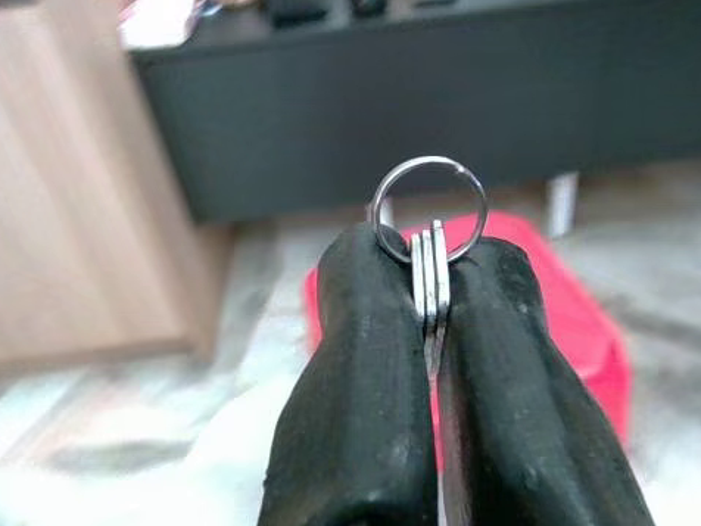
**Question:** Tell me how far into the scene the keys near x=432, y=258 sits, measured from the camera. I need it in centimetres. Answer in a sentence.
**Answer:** The distance between the lens and the keys near x=432, y=258 is 8.8 centimetres.

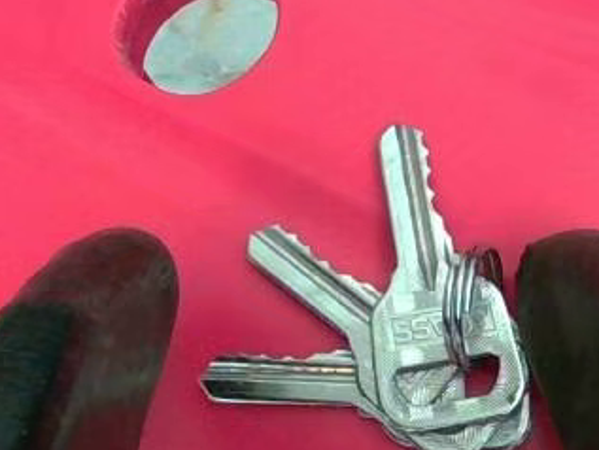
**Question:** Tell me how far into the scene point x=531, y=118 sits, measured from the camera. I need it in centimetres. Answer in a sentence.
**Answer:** The distance between the lens and point x=531, y=118 is 11.1 centimetres.

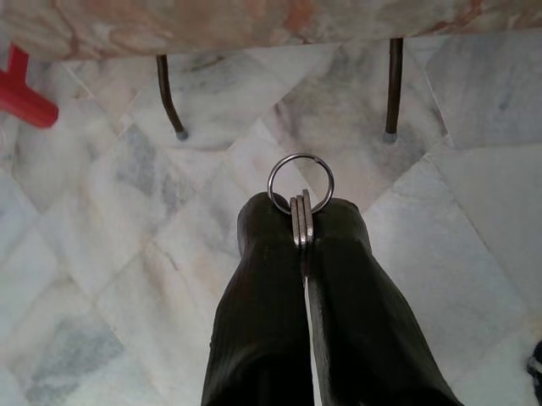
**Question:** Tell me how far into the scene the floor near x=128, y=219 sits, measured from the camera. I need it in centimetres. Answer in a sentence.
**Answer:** The distance between the lens and the floor near x=128, y=219 is 82.0 centimetres.

